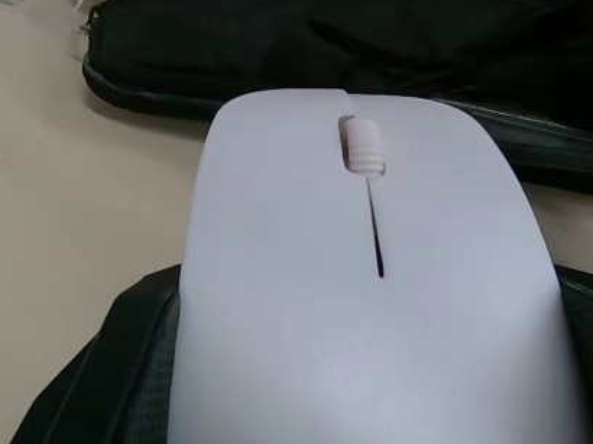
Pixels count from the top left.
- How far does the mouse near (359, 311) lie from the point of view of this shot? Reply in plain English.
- The estimated depth of the mouse near (359, 311) from the camera is 2.9in.
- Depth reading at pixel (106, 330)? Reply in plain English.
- The camera is separated from pixel (106, 330) by 2.8in.
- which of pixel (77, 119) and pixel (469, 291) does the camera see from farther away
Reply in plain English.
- Of pixel (77, 119) and pixel (469, 291), the more remote from the camera is pixel (77, 119).
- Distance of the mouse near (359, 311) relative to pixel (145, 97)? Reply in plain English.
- Between pixel (145, 97) and the mouse near (359, 311), the distance is 9.1in.
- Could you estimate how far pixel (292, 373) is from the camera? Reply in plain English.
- Seen from the camera, pixel (292, 373) lies at a depth of 2.7in.
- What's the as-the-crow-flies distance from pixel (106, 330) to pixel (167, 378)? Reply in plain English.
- The distance of pixel (106, 330) from pixel (167, 378) is about 0.4in.
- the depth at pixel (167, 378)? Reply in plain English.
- The estimated depth of pixel (167, 378) from the camera is 2.7in.
